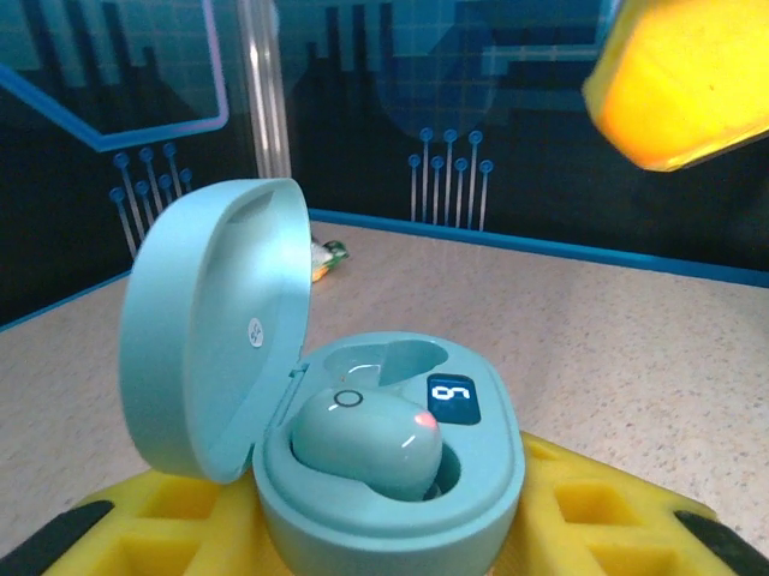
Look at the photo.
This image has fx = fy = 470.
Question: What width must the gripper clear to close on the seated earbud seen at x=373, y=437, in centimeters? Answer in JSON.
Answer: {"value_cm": 1.3}

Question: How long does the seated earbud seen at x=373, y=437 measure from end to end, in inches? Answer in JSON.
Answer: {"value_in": 0.8}

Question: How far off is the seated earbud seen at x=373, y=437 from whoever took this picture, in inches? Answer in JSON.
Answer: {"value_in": 2.4}

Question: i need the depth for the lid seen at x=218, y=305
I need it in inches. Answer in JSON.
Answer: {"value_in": 2.8}

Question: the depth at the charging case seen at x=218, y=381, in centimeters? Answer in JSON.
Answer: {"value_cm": 7.0}

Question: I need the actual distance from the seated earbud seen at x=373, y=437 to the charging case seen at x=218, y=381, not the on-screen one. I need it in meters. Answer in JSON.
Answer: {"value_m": 0.026}

